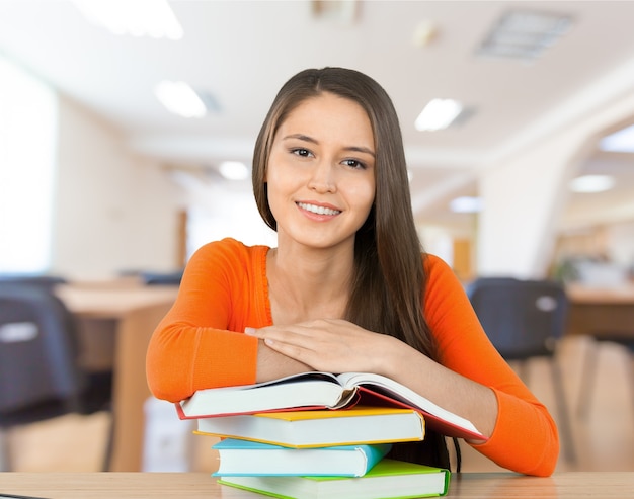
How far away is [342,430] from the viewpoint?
0.38 m

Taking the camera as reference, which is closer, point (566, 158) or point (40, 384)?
point (40, 384)

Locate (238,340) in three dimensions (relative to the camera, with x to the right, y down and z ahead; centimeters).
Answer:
(-8, 9, 55)

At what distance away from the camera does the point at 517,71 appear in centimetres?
398

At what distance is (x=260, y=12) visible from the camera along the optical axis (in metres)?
2.23

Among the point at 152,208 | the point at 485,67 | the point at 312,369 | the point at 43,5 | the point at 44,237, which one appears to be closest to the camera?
the point at 312,369

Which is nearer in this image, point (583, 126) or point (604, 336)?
point (604, 336)

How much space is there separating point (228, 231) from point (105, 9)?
8.08 feet

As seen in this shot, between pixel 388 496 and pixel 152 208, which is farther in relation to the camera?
pixel 152 208

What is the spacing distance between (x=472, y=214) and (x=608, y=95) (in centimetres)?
628

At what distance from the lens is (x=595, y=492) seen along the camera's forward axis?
439 mm

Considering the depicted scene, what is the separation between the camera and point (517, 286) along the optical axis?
85.3 inches

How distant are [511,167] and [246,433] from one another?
699 cm

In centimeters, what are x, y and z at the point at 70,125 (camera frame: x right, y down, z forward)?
(-232, -117, 513)

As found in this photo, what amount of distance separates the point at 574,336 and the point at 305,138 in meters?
2.50

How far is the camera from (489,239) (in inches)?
303

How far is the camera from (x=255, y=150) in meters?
0.71

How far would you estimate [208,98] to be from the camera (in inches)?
161

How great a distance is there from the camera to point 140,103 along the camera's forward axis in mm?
4801

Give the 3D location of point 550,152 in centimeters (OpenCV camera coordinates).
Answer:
(256, -107, 599)

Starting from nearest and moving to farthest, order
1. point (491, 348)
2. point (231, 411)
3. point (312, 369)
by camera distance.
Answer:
point (231, 411) < point (312, 369) < point (491, 348)

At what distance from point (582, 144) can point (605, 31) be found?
316 centimetres

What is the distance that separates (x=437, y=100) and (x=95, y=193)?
5.60 m
